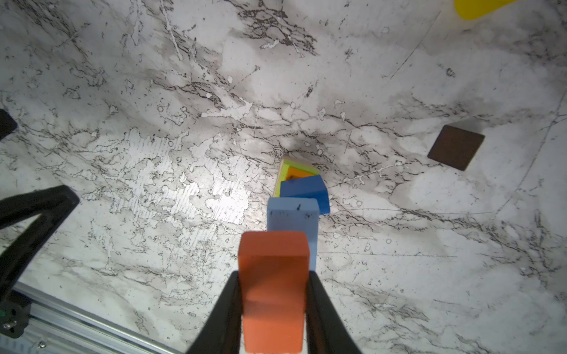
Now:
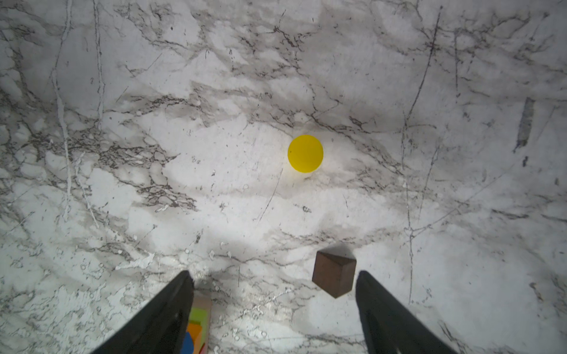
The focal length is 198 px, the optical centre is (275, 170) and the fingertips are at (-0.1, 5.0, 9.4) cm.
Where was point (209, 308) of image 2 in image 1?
[313, 169]
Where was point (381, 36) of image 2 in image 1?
out of view
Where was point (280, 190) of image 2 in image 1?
[428, 42]
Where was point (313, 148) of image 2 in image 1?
out of view
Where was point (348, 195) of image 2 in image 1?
[507, 61]
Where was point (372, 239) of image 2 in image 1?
[510, 119]
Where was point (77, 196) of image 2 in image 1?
[152, 8]
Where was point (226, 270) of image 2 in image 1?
[334, 134]
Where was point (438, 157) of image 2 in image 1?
out of view
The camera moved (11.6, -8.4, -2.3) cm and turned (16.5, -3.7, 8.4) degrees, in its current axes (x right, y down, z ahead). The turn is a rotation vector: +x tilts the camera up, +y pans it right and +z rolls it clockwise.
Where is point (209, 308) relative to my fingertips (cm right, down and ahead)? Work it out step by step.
Same point in image 1: (313, 169)
Lens distortion: small
With the camera's turn undone = (313, 169) rotated by (-16.5, 3.7, -8.4) degrees = (332, 221)
Shift in x = 332 - 209 = 123 px
Pixels from centre = 332 - 275 = 57 px
Depth = (focal length * move right - pixels from centre * move ahead) / shift = (198 * 11.6 - 57 * (-2.3)) / 123 = (2296.8 - (-131.1)) / 123 = 2427.9 / 123 = 19.7 cm
Right of the camera: about -6.6 cm
Down from the camera: about 12.9 cm
Offset = (right, down, depth) - fingertips = (-6.6, 12.9, 19.7) - (-0.1, 5.0, 9.4) = (-6.5, 7.9, 10.3) cm
Between the fingers? no
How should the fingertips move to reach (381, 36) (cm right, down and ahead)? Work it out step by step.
Same point in image 1: out of view, so can't triangulate
Depth: about 18.5 cm
Right of the camera: about 9.9 cm
Down from the camera: about -11.7 cm
Offset = (right, down, depth) - fingertips = (9.9, -11.7, 18.5) - (-0.1, 5.0, 9.4) = (10.0, -16.7, 9.1) cm
Between the fingers? no
